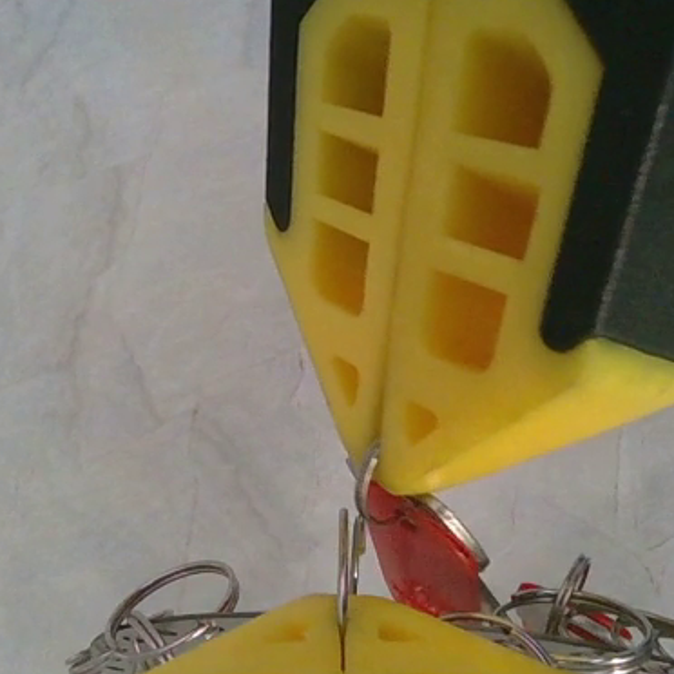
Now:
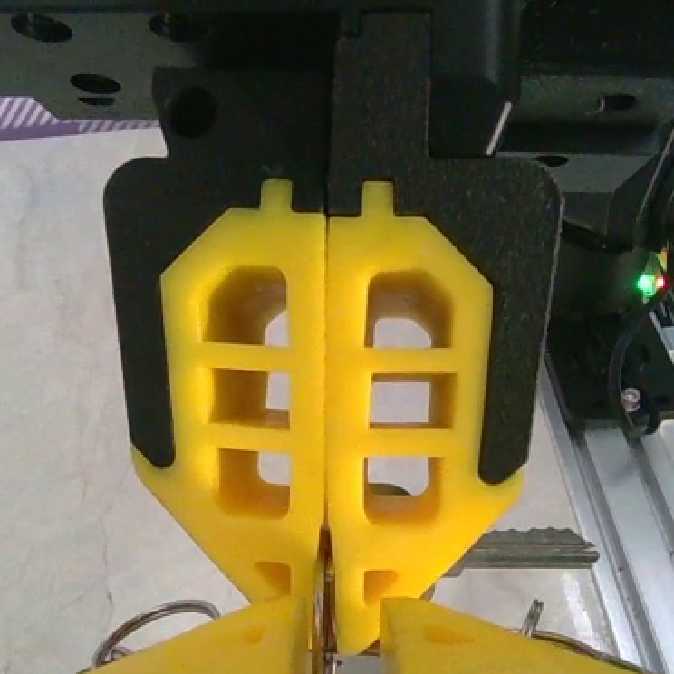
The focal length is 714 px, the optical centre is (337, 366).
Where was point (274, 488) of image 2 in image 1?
moved
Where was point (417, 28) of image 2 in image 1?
moved
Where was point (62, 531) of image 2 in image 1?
[261, 295]
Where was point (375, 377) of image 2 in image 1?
moved
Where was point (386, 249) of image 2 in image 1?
moved
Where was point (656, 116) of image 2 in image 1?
moved
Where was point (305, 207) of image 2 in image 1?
moved
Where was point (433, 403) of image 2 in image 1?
moved
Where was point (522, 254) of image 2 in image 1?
moved
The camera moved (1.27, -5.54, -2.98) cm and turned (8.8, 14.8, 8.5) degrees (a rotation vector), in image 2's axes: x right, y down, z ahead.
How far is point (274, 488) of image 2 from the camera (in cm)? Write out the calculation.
In image 1: it moved, so can't triangulate
Estimated depth ≈ 9.8 cm
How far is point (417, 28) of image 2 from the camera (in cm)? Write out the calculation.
In image 1: it moved, so can't triangulate
Estimated depth ≈ 7.4 cm
